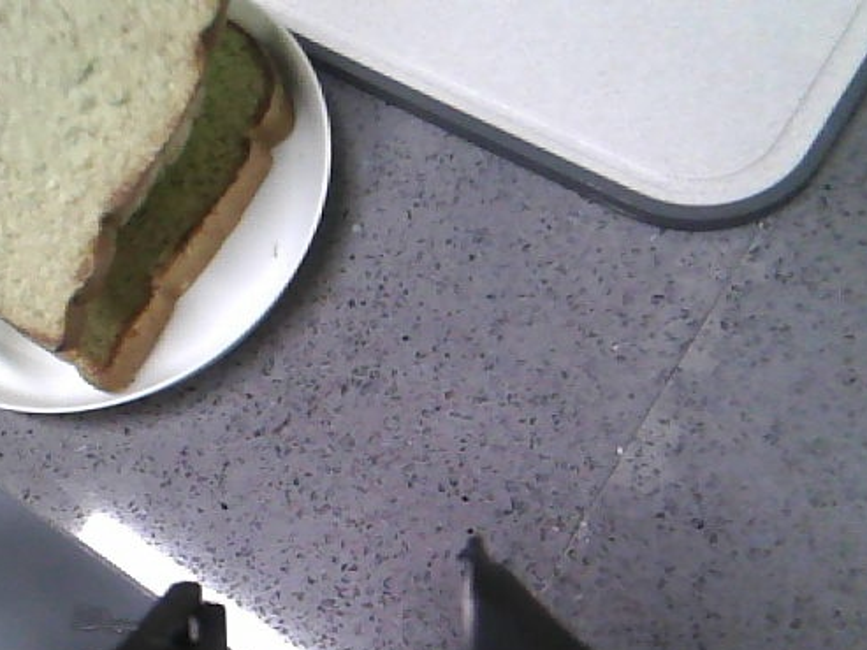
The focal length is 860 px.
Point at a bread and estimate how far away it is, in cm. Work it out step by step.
Location: (199, 197)
Opposite edges: (98, 386), (268, 58)
Size in pixels = sqrt((268 - 98)**2 + (386 - 58)**2) = 369 px
True size ~ 13.5 cm
Distance = focal length * true size / size in pixels = 860 * 13.5 / 369 = 31.5 cm
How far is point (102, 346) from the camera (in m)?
0.30
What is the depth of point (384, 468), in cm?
28.9
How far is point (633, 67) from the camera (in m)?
0.31
